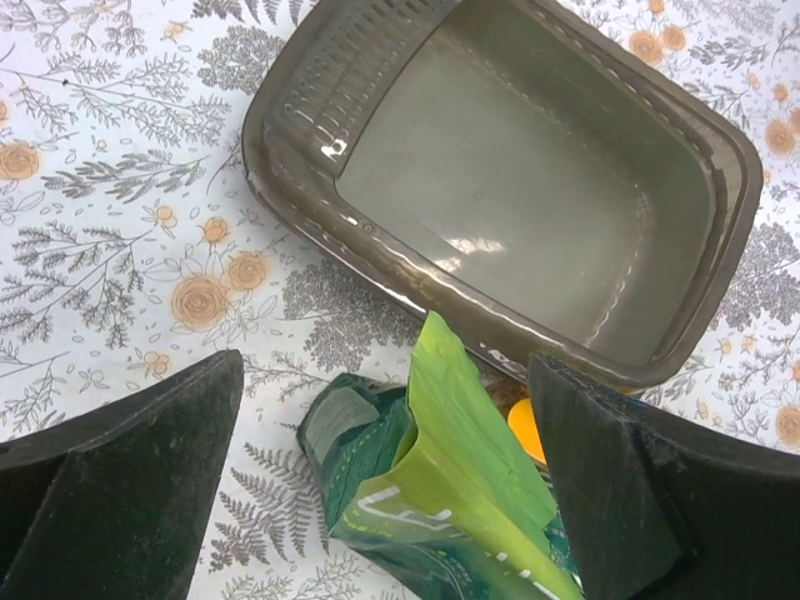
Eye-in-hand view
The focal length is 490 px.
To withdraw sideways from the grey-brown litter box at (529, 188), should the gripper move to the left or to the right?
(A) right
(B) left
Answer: B
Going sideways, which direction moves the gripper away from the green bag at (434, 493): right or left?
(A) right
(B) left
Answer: B
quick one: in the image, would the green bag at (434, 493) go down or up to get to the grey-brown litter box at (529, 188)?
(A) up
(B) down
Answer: A
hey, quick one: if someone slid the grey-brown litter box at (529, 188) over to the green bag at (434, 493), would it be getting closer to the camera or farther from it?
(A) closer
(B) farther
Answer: A
